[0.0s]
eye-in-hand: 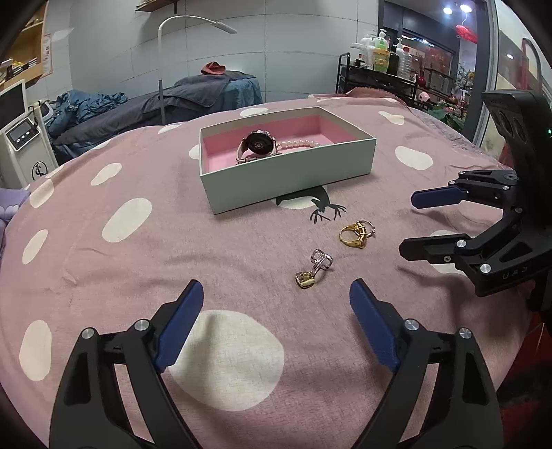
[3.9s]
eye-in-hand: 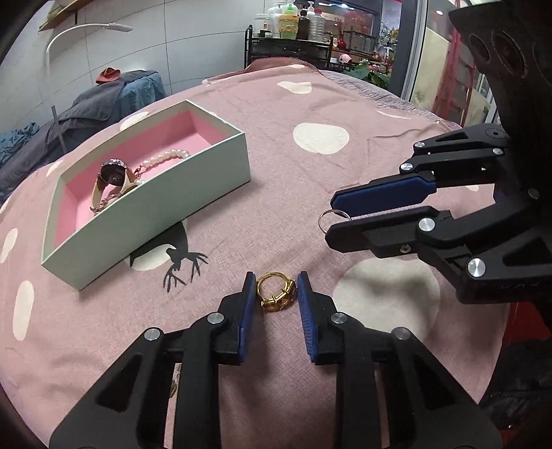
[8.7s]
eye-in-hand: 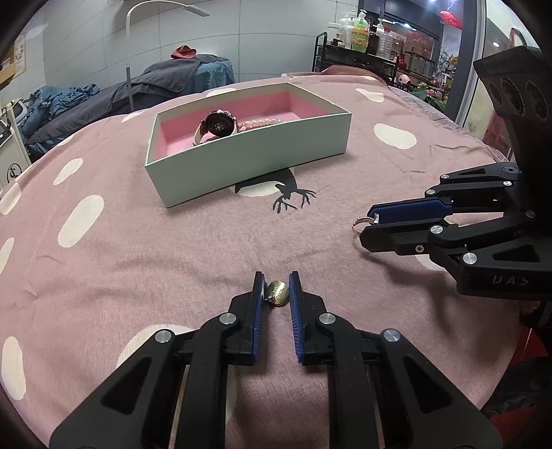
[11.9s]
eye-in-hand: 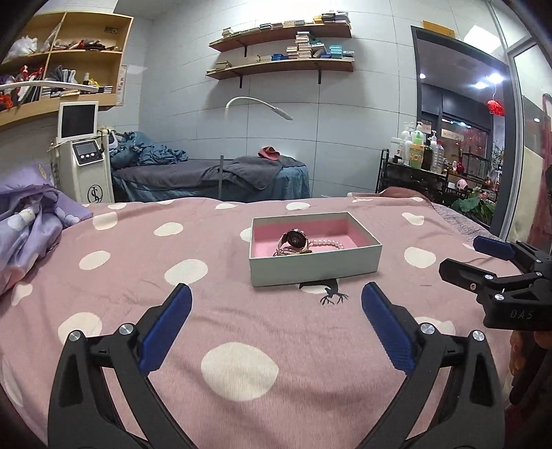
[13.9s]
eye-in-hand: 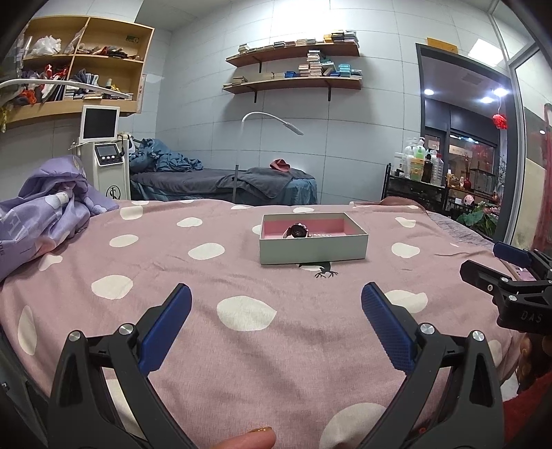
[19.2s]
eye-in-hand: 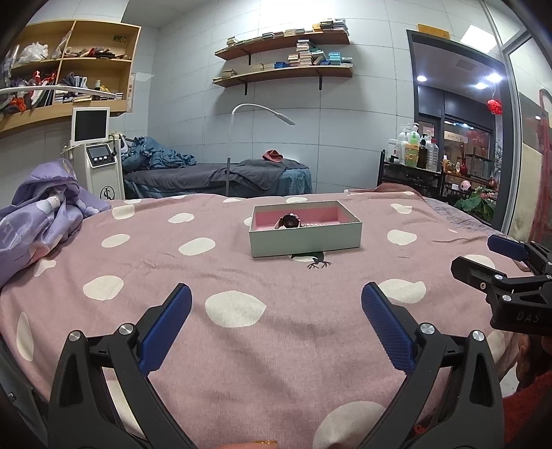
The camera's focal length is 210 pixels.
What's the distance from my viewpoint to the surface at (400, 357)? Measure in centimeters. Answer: 6
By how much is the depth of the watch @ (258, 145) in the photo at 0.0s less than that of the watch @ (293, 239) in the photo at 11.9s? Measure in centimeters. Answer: 10
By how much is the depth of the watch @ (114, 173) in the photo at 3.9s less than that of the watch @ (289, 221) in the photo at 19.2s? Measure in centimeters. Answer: 28
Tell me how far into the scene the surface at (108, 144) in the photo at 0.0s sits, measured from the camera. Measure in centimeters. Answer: 36
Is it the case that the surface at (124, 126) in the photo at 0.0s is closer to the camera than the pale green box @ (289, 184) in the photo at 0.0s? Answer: no
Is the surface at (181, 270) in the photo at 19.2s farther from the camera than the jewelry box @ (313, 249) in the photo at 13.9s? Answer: no
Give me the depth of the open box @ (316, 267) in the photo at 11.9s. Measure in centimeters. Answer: 29
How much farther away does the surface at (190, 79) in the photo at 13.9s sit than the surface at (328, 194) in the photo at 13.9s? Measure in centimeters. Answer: 34
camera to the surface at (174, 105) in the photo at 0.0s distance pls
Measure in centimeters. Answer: 73
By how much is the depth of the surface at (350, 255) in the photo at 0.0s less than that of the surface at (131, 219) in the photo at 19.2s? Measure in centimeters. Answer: 32
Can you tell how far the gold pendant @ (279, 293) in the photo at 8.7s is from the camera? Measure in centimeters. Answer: 12
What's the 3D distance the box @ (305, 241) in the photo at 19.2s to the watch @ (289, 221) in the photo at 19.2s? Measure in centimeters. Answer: 10
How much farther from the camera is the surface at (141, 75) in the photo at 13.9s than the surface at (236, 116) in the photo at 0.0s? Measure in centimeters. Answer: 78
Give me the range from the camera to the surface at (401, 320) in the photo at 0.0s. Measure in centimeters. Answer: 7
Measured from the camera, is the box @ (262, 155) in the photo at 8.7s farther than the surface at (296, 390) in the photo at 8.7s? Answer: yes
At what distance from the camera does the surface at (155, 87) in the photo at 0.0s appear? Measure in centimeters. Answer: 130
